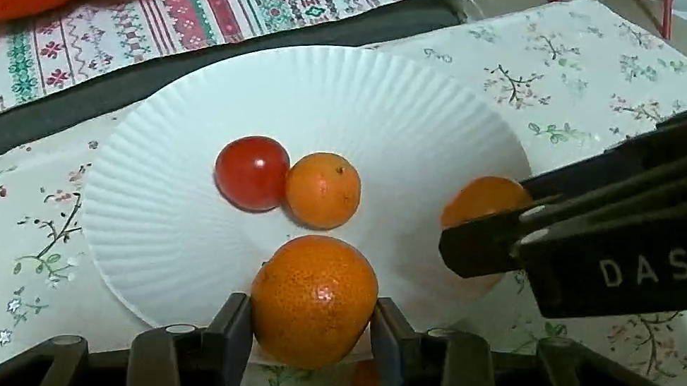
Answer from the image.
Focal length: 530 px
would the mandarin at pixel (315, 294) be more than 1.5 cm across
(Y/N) Y
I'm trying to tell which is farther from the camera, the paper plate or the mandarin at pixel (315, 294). the paper plate
